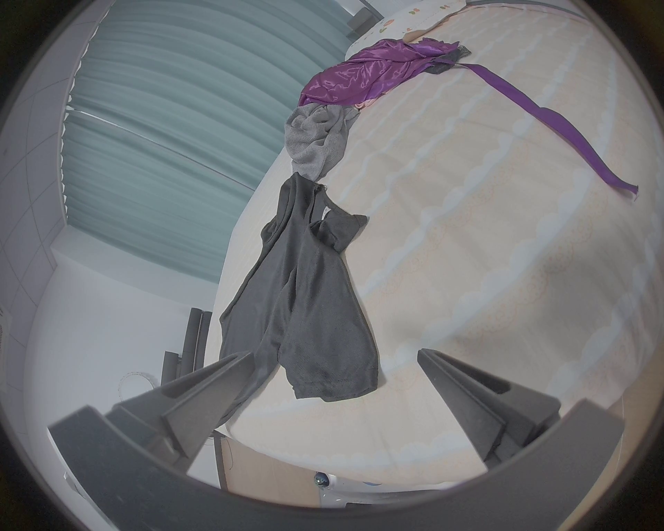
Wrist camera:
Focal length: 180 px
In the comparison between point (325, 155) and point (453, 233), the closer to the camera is point (453, 233).
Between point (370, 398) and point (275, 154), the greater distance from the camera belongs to point (275, 154).
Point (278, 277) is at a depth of 0.343 m.
